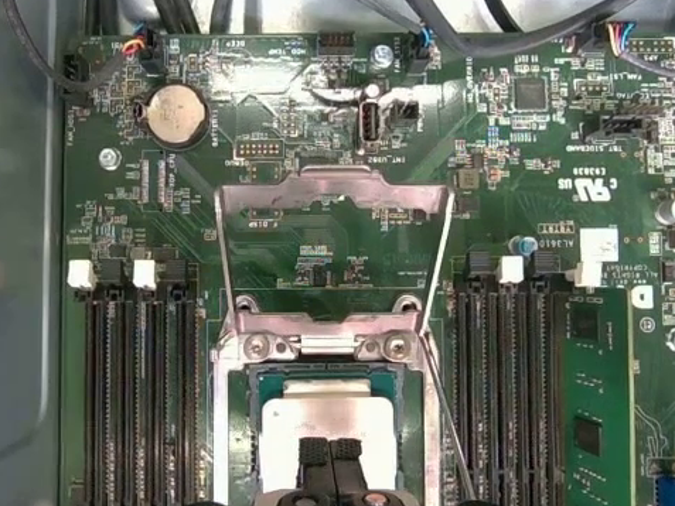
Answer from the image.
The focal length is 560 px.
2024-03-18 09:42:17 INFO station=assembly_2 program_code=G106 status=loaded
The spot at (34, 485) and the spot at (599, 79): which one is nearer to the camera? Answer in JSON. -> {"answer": "spot at (34, 485)"}
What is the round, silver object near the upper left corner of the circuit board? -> It is a coin cell battery.
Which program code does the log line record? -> The log line records the program code G106.
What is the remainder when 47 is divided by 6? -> The remainder when 47 is divided by 6 is 5.
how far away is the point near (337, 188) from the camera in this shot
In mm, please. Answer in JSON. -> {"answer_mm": 192}
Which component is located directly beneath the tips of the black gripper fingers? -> The silver-topped processor is directly beneath the tips of the gripper fingers.
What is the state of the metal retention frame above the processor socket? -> Raised open
